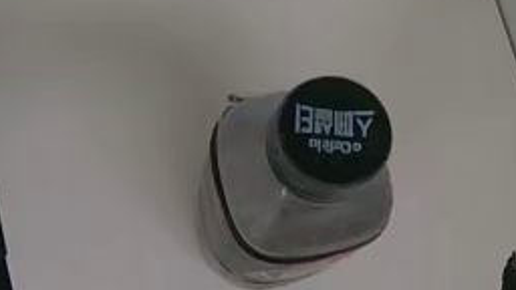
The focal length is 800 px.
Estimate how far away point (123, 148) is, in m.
0.41
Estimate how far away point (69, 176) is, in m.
0.40
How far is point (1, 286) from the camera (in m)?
0.38
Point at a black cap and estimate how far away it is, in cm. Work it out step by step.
Location: (335, 127)
Edge pixels: (279, 130), (392, 130)
Apparent size = 392 - 279 = 113 px
True size ≈ 3.8 cm
Distance = focal length · true size / apparent size = 800 · 3.8 / 113 = 26.9 cm
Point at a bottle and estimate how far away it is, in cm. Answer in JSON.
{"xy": [295, 192], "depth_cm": 26.6}
